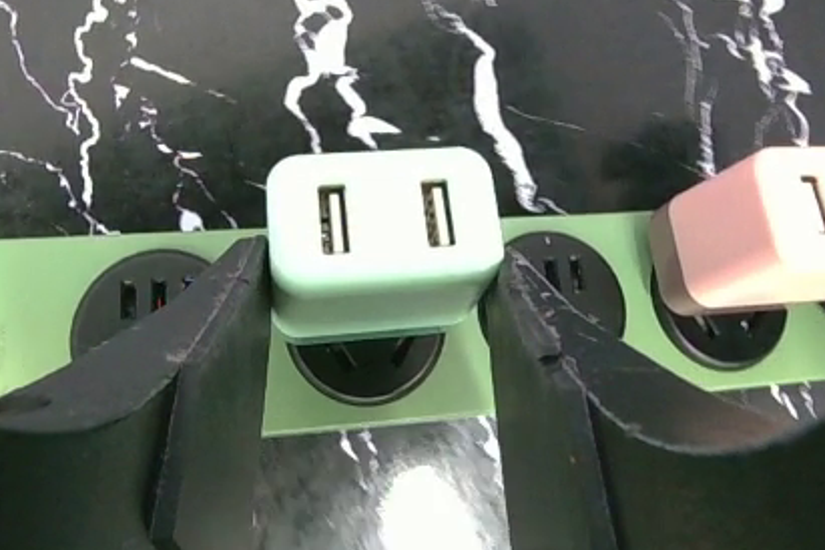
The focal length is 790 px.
**Question:** If the image were flipped left-to-right, on which side of the long green power strip seen at <15, 292> would the pale mint plug seen at <382, 245> be, left or right? Answer in JSON.
**Answer:** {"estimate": "left"}

**Question:** If image x increased to the left instead, would the x of the long green power strip seen at <15, 292> minus the x of the pale mint plug seen at <382, 245> be positive or negative? Answer in JSON.
**Answer:** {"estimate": "positive"}

